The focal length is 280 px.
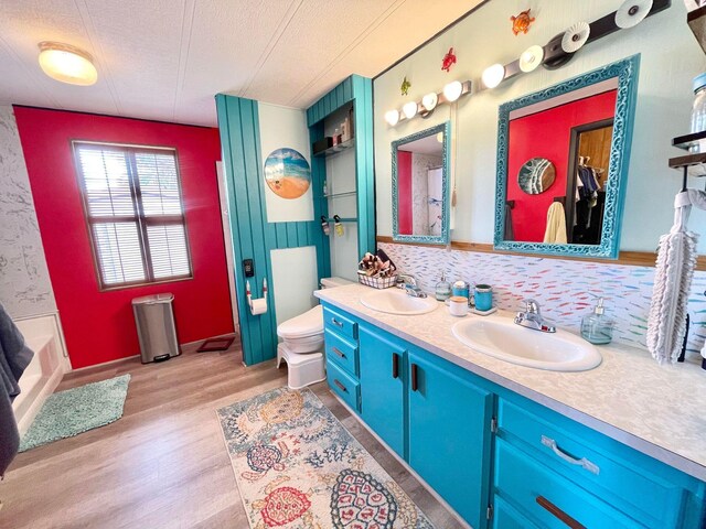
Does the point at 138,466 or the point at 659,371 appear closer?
the point at 659,371

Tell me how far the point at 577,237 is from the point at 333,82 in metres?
2.02

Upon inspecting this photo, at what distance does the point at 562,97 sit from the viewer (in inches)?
47.5

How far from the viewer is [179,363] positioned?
2896 millimetres

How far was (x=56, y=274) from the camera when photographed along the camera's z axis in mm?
2625

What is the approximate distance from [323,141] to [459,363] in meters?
2.26

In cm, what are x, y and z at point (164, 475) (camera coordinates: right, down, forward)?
(-106, 119, 160)

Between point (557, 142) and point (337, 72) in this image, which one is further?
point (337, 72)

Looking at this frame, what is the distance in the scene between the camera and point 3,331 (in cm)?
132

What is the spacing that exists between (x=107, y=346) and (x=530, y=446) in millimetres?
3674

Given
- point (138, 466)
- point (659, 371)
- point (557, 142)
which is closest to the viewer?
point (659, 371)

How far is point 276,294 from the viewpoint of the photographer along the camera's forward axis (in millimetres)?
2865

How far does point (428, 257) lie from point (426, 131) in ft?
2.64

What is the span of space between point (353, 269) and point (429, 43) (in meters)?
1.75

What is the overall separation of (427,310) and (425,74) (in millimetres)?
1471

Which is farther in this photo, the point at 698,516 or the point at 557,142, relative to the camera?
the point at 557,142

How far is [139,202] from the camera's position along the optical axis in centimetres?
292

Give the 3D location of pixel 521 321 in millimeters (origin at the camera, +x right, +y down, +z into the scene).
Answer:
(780, 263, 1312)

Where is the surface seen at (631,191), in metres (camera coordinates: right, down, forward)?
(1.06, -0.28, 1.07)

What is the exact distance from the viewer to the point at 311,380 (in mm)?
2416

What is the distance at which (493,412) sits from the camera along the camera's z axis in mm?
1021

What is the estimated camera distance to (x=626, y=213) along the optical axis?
3.58 feet

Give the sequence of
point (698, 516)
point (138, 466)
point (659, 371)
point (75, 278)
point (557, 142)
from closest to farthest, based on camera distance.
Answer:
point (698, 516), point (659, 371), point (557, 142), point (138, 466), point (75, 278)
